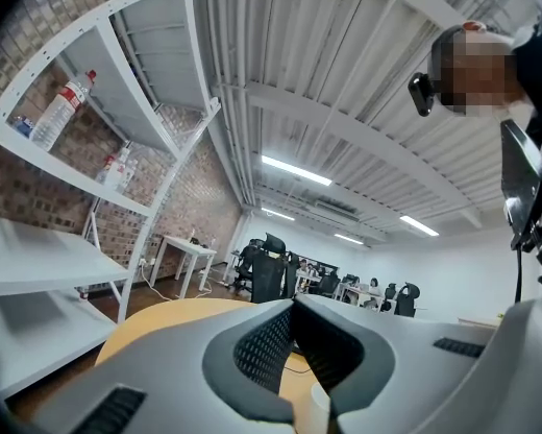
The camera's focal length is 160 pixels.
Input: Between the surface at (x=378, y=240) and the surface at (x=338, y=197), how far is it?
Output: ~2.14 metres
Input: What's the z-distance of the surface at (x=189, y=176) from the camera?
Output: ~2.03 metres
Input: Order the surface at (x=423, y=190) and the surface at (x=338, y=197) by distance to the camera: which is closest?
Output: the surface at (x=423, y=190)
